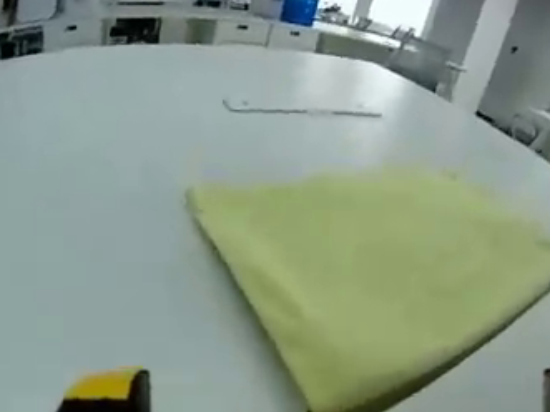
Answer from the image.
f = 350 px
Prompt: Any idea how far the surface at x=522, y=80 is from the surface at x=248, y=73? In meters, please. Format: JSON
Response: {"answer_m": 5.189}

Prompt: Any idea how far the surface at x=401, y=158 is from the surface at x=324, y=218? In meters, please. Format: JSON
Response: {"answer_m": 0.226}

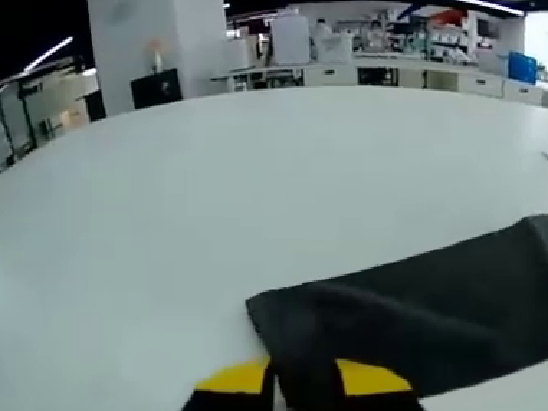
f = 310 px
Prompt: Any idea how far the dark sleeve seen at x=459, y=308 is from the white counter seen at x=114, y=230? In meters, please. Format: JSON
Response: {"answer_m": 0.318}

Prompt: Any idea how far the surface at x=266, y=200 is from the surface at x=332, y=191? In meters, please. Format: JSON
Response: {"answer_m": 0.066}

